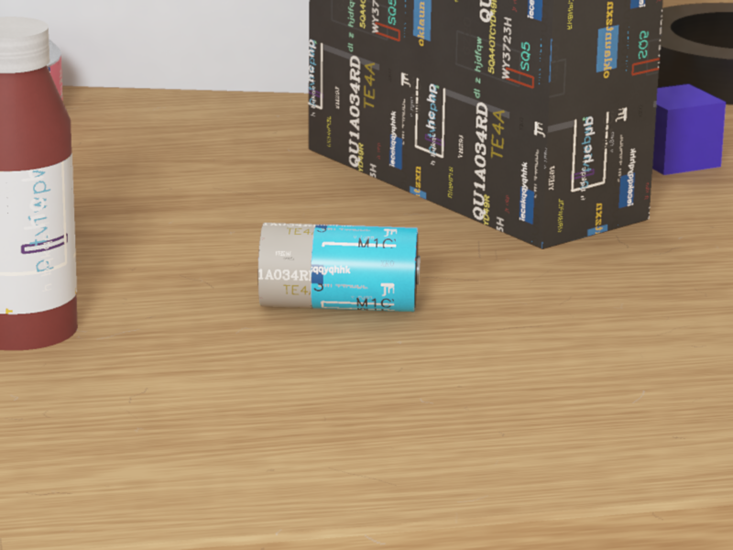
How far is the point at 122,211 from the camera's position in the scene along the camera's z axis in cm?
101.2

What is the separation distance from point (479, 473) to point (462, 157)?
0.257 m

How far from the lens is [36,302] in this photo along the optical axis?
0.861 m

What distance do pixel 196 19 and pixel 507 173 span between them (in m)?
0.255

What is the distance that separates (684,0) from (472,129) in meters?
0.416

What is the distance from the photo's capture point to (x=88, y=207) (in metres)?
1.016

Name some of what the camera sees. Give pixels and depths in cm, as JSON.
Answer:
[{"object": "battery", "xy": [338, 267], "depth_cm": 89.0}]

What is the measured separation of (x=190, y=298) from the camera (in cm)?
91.8

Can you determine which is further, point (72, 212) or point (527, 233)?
point (527, 233)

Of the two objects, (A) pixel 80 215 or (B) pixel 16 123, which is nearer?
(B) pixel 16 123

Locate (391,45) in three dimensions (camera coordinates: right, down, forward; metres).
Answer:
(0.011, -0.102, 1.026)

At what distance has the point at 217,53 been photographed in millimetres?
1178

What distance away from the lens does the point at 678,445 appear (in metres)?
0.797

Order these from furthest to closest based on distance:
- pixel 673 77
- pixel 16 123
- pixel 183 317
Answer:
pixel 673 77 → pixel 183 317 → pixel 16 123

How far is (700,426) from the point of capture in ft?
2.665

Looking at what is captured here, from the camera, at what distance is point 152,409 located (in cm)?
81.9

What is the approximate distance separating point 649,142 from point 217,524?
338 millimetres

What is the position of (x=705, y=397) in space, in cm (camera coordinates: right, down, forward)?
(12.3, 4.4, 83.6)
